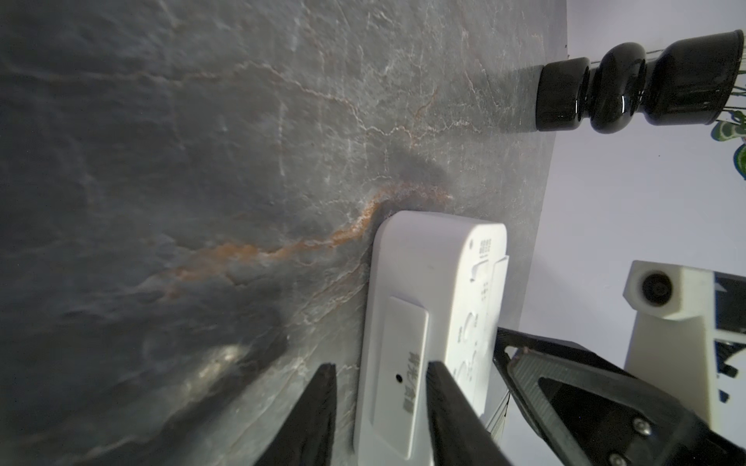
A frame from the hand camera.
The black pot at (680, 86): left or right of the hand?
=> right
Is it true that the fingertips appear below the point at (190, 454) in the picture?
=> no
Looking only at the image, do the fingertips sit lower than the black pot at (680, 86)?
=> yes
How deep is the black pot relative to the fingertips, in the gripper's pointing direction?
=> 0.271 m
